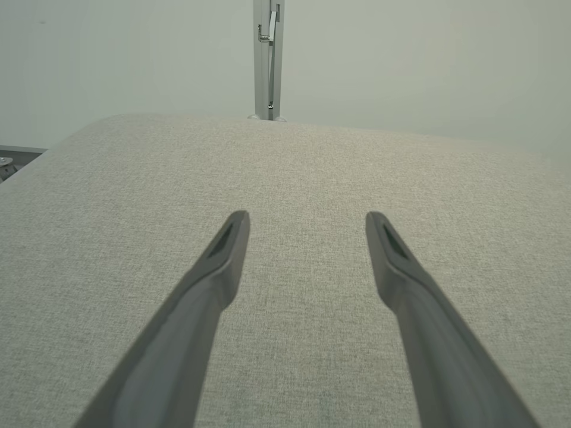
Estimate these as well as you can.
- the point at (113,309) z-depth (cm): 19.4
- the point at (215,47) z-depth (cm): 63.0
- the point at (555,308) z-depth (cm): 19.8
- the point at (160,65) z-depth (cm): 65.6
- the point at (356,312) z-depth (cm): 19.5
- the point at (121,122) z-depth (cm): 41.7
